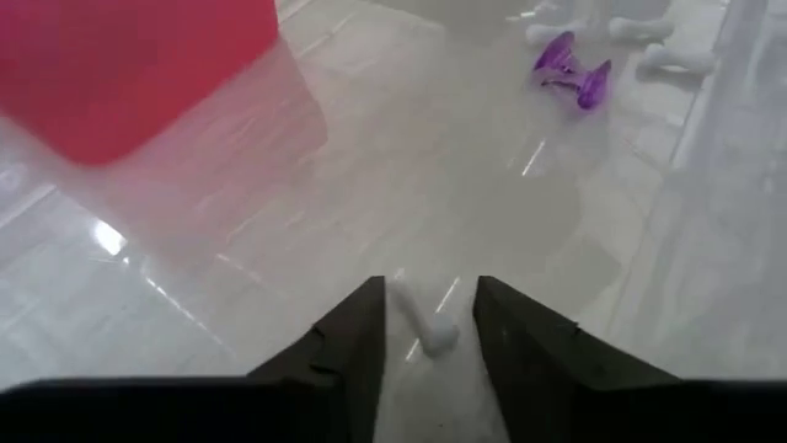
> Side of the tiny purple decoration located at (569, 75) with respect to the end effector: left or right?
right
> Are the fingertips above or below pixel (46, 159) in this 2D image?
below
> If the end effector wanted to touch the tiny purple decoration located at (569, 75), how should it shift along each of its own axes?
right by 2.1 in / up by 2.3 in / forward by 2.5 in
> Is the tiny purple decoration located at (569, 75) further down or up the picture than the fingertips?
up
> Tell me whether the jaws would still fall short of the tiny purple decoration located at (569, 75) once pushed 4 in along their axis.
no
